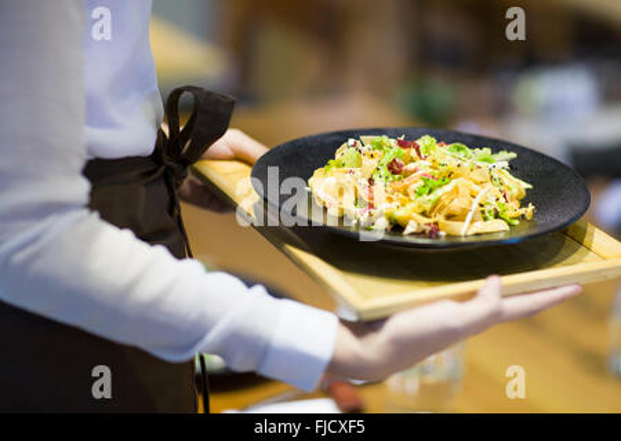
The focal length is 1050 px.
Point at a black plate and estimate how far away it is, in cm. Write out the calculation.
Position in the image: (529, 166)
Edge pixels: (253, 168), (589, 201)
Apparent span = sqrt((589 - 253)**2 + (201 - 168)**2) = 338 px
Actual span ~ 29.3 cm
Distance from the camera = focal length * actual span / apparent span = 1050 * 29.3 / 338 = 91.0 cm
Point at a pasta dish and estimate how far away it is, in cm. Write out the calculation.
Position in the image: (421, 188)
Edge pixels: (311, 179), (531, 204)
Apparent span = sqrt((531 - 311)**2 + (204 - 179)**2) = 221 px
Actual span ~ 18.3 cm
Distance from the camera = focal length * actual span / apparent span = 1050 * 18.3 / 221 = 86.9 cm
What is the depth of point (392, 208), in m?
0.836
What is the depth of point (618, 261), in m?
0.827
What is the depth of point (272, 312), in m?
0.750
